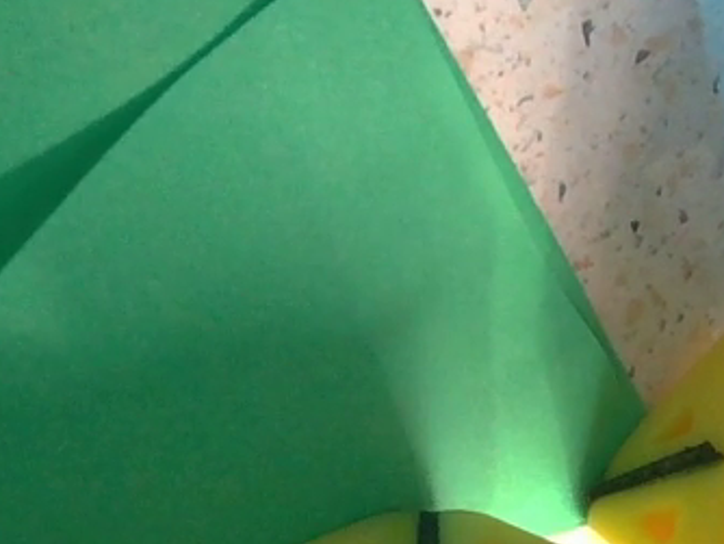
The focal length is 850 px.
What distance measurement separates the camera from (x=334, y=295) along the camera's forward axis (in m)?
0.08

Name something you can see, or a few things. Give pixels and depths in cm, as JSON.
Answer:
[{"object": "paper", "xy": [111, 267], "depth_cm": 6.7}]

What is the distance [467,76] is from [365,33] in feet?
0.04

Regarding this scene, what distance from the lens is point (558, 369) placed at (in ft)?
0.32

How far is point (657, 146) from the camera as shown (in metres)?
0.10

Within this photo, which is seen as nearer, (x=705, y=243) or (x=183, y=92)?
(x=183, y=92)

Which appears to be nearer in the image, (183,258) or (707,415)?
(183,258)

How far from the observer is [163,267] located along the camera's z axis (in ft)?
0.23

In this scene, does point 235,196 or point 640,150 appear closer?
point 235,196

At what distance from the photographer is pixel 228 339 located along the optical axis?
0.07m

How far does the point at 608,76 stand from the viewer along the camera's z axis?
89 mm

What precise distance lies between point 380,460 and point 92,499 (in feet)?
0.09

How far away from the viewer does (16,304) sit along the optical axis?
0.210ft

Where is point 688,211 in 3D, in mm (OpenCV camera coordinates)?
(41, -8, 103)

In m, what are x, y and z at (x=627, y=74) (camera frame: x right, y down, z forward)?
(0.029, -0.022, 0.091)

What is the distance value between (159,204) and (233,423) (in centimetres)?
2.1

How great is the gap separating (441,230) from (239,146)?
23 millimetres

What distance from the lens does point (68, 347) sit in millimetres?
67
